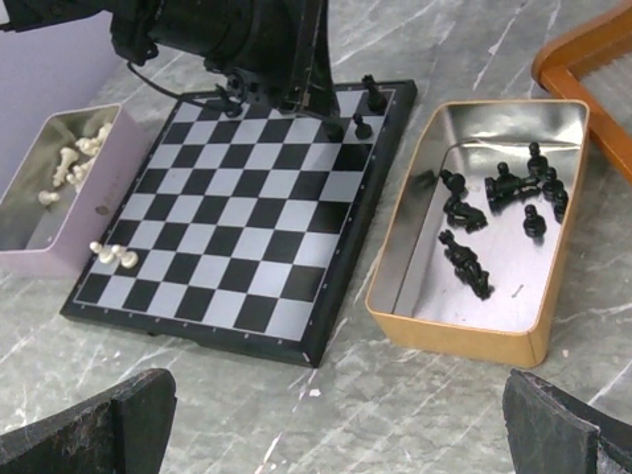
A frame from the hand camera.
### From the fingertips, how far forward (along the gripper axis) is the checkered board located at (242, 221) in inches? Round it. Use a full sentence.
Measured along the approach axis, the fingertips are short of the checkered board located at (242, 221) by 12 inches.

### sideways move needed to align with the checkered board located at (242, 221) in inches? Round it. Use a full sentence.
Seen from the wrist camera, the checkered board located at (242, 221) is offset from the fingertips by 4 inches to the left.

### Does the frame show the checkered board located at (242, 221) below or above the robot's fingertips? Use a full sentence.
In the frame, the checkered board located at (242, 221) is above the robot's fingertips.

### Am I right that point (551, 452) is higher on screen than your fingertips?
No.

